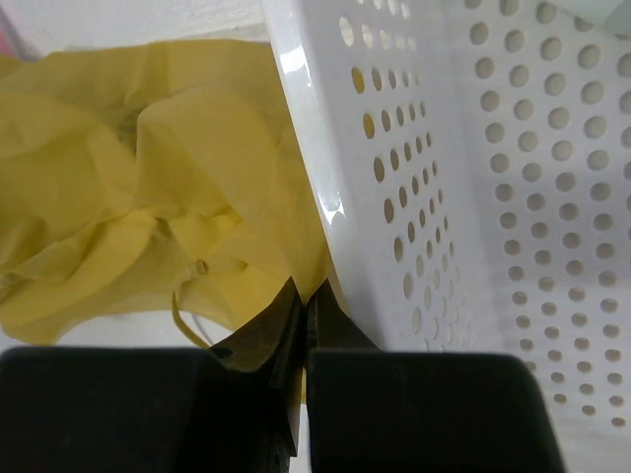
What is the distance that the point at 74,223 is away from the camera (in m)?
0.23

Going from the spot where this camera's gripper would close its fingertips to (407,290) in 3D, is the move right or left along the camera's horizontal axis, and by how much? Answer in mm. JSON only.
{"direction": "right", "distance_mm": 30}

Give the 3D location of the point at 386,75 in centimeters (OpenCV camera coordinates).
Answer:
(1.8, -4.6, 11.2)

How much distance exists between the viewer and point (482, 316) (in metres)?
0.17

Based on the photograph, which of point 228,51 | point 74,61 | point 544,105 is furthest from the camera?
point 74,61

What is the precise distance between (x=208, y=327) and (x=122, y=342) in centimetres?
8.8

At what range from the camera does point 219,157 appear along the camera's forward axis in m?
0.18

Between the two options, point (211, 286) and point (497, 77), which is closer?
point (497, 77)

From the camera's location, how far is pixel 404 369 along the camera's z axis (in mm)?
33

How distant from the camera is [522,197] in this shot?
0.15 meters

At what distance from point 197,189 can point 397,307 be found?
0.13 meters

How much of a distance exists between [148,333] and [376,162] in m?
0.23

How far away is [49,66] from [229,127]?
4.58 inches

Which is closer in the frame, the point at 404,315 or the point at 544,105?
the point at 404,315

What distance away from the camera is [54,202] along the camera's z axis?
229 mm

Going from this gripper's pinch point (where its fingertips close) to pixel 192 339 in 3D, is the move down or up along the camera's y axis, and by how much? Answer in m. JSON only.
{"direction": "down", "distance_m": 0.049}

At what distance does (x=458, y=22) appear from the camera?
0.14 meters

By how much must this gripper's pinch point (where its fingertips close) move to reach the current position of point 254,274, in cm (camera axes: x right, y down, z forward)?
(-3.2, 0.3, 6.0)

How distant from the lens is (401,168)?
117 millimetres

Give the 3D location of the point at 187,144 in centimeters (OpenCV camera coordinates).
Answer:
(-6.3, -4.2, 17.9)

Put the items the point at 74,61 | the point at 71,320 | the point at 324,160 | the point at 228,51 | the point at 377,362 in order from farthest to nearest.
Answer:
1. the point at 71,320
2. the point at 74,61
3. the point at 228,51
4. the point at 324,160
5. the point at 377,362

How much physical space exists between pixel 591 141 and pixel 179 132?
16.9 centimetres

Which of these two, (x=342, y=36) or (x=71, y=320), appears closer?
(x=342, y=36)

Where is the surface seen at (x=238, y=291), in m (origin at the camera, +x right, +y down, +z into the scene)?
(-0.048, 0.032, 0.216)

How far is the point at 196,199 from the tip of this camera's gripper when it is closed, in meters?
0.09

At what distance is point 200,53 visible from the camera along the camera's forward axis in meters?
0.18

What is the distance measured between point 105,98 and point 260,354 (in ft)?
0.61
